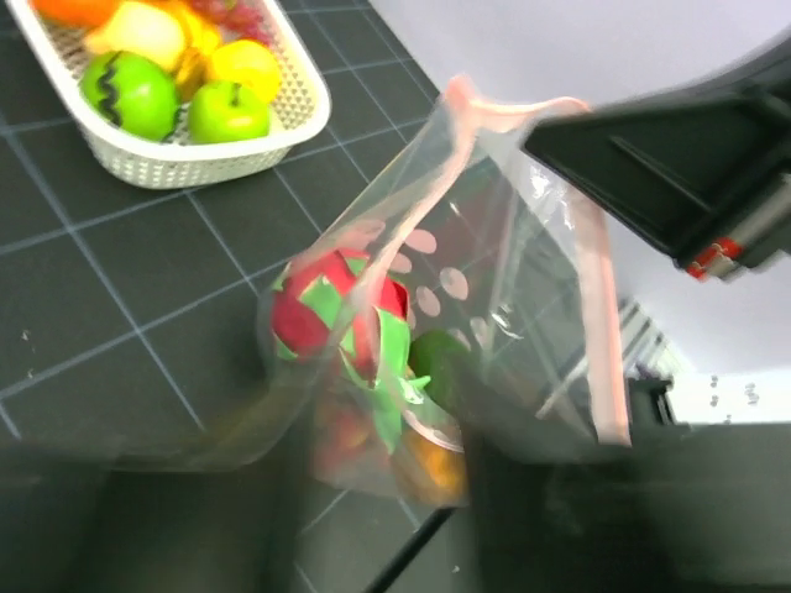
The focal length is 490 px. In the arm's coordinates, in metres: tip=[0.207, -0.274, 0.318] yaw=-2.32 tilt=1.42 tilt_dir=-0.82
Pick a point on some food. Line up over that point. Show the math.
Food: at (132, 93)
Going straight down, the gripper lands at: (214, 494)
Gap right in the image ≈ -0.135 m
Gap up in the image ≈ 0.298 m
Image right, in the arm's axes = (cos(yaw), sin(yaw)) = (cos(-2.32), sin(-2.32)) = (-0.681, -0.732)
Image up, in the arm's axes = (-sin(yaw), cos(yaw)) = (0.732, -0.681)
Move = gap right × image right + gap up × image up = -0.135 × (-0.681, -0.732) + 0.298 × (0.732, -0.681) = (0.310, -0.104) m
Goal = tip + move = (0.207, -0.274) + (0.310, -0.104) = (0.517, -0.378) m
Length of the move = √(0.310² + (-0.104)²) = 0.327 m
Lined up before the move (within 0.02 m)? 0.327 ≥ 0.02, so no
